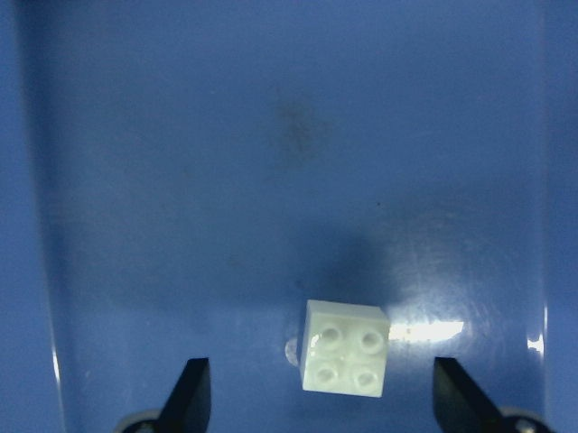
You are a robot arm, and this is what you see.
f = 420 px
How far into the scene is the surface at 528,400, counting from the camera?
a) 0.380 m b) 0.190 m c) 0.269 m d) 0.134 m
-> b)
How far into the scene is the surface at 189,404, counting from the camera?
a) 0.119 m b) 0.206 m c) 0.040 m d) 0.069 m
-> a)
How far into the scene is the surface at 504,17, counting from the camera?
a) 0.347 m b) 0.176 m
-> b)
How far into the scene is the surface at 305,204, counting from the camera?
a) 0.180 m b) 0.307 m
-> a)
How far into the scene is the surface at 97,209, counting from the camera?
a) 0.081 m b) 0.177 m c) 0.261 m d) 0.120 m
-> b)
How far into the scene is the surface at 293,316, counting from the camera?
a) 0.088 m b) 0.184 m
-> b)
